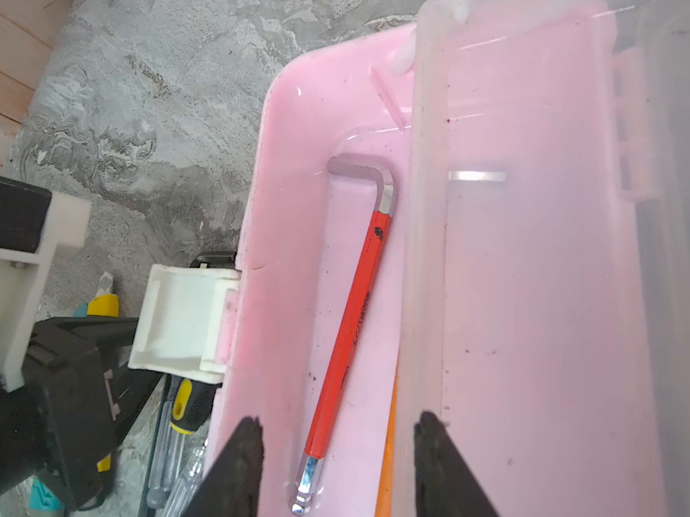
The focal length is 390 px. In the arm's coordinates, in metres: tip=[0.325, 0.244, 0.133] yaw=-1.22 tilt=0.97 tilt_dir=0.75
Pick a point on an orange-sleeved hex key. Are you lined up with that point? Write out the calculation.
Orange-sleeved hex key: at (346, 165)
Going straight down, the gripper lands at: (443, 412)
Offset right in the picture ≈ -0.045 m
Offset up in the picture ≈ 0.136 m
Picture right, in the arm's axes = (cos(yaw), sin(yaw)) = (cos(-1.22), sin(-1.22)) = (0.344, -0.939)
Picture up, in the arm's axes = (-sin(yaw), cos(yaw)) = (0.939, 0.344)
Move = offset right * picture right + offset up * picture up = -0.045 * (0.344, -0.939) + 0.136 * (0.939, 0.344) = (0.112, 0.089) m
New position = tip + move = (0.325, 0.244) + (0.112, 0.089) = (0.437, 0.333) m
Length of the move = sqrt(0.112^2 + 0.089^2) = 0.143 m
Lined up (within 0.02 m)? 0.143 >= 0.02, so no
